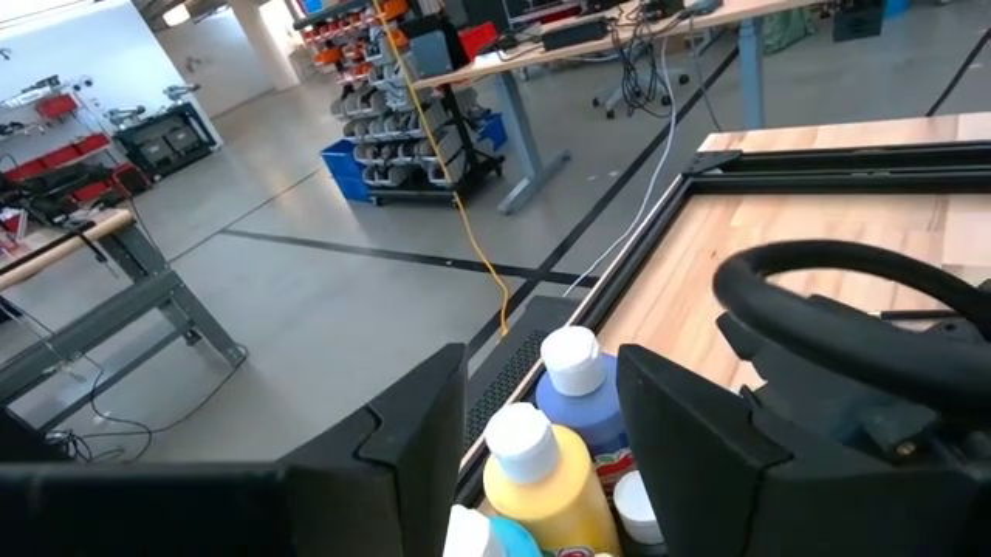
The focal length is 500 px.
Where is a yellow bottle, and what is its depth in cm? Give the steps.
Position in the image: (545, 494)
Edge pixels: (494, 507), (594, 469)
Apparent size = √((594 − 494)² + (507 − 469)²) = 107 px
Real size ≈ 4.6 cm
Depth = focal length × real size / apparent size = 500 × 4.6 / 107 = 21.5 cm
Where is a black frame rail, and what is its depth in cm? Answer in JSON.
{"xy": [931, 169], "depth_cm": 49.2}
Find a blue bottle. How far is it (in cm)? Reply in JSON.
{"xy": [576, 387], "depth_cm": 23.8}
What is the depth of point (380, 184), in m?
3.379
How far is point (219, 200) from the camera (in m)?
4.888
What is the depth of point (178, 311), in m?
2.377
